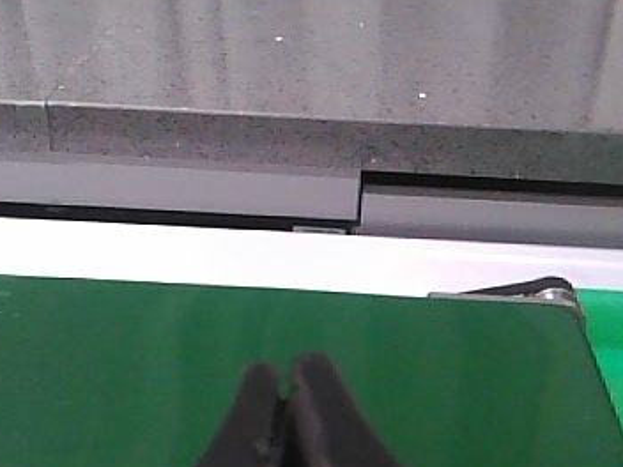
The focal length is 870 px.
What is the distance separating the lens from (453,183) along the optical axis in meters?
0.629

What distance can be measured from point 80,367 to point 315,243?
256 mm

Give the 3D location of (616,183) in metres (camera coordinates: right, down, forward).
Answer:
(0.203, -0.034, 0.590)

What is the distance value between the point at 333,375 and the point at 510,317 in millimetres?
345

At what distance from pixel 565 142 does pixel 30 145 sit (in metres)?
0.360

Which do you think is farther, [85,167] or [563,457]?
[85,167]

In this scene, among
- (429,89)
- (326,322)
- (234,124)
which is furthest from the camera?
(429,89)

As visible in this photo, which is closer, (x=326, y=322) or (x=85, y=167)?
(x=326, y=322)

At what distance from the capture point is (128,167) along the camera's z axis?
24.01 inches

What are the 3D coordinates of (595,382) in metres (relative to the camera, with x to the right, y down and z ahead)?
(0.127, 0.066, 0.401)

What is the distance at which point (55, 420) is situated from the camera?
1.188 feet

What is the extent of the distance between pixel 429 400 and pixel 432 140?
240mm

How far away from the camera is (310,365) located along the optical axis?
0.112 meters

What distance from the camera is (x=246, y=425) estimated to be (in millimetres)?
94

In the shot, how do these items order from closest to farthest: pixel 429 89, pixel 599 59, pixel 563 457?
1. pixel 563 457
2. pixel 429 89
3. pixel 599 59

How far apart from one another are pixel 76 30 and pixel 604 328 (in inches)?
18.32

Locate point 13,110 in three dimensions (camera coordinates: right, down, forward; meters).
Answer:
(-0.201, -0.083, 0.578)

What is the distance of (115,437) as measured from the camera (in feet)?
1.166

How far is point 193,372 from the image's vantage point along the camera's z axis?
1.282ft

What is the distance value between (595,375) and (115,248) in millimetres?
332

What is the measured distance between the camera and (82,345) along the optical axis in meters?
0.403

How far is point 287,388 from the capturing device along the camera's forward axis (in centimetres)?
10.7

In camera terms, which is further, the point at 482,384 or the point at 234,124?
the point at 234,124
